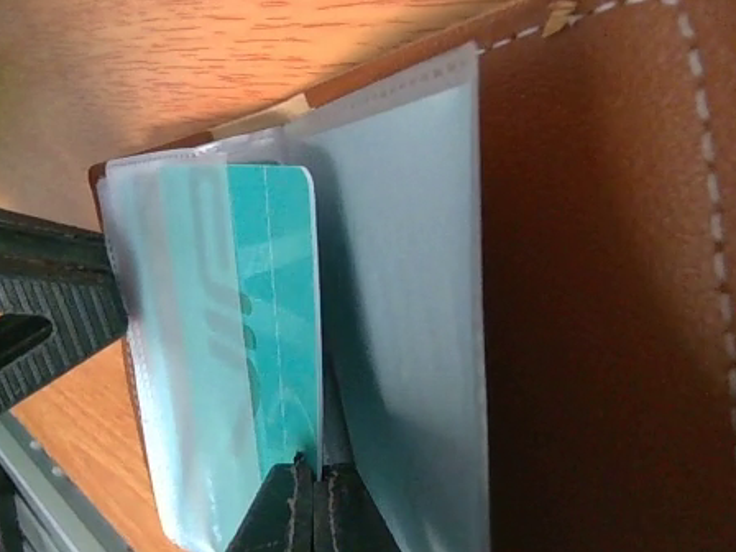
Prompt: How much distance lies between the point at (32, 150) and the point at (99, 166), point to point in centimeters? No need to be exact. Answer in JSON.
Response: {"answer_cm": 7}

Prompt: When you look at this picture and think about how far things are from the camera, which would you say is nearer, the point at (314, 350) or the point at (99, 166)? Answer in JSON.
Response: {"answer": "point at (314, 350)"}

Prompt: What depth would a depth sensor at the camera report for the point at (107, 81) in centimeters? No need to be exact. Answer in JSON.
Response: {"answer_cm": 15}

